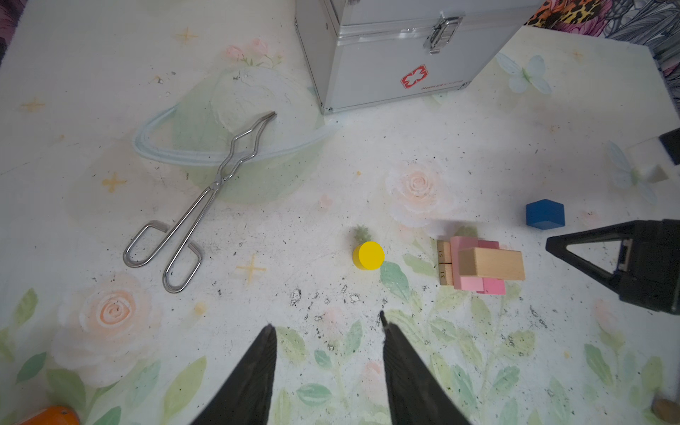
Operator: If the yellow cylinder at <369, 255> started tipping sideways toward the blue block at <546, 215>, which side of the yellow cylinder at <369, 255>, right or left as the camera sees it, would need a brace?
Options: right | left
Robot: right
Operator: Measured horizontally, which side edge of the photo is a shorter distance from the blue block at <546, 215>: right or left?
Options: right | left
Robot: right
